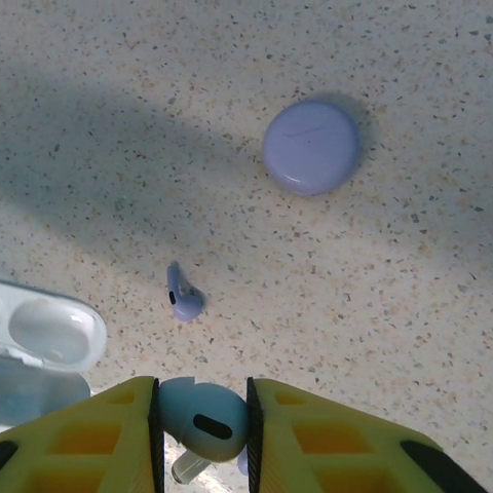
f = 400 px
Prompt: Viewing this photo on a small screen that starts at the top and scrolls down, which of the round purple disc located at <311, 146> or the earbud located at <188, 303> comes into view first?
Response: The round purple disc.

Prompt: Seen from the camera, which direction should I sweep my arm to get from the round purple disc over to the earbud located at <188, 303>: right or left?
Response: Left.

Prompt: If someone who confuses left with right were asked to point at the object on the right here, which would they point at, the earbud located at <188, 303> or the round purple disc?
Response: The earbud.

